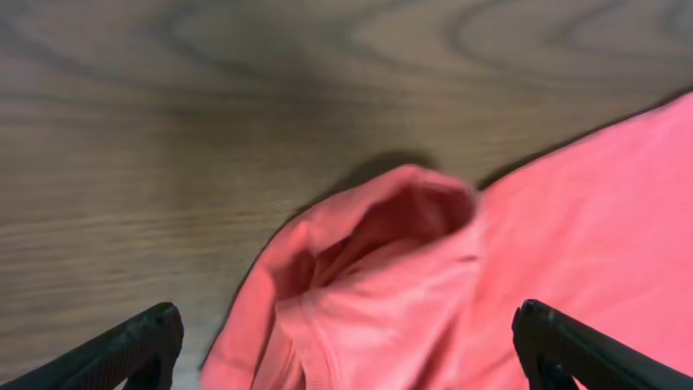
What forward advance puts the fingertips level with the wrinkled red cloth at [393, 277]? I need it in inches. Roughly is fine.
3 inches.
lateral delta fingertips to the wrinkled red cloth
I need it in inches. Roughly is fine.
1 inch right.
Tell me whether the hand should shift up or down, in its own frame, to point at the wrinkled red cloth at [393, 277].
The gripper should go down.
